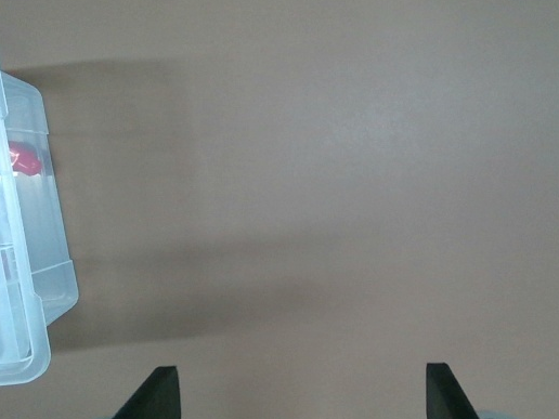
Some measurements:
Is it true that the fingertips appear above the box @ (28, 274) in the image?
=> no
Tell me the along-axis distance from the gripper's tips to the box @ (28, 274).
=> 29.8 cm
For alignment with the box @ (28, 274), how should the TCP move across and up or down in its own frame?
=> left by 32.2 cm; down by 3.6 cm
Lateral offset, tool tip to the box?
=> left by 32.2 cm
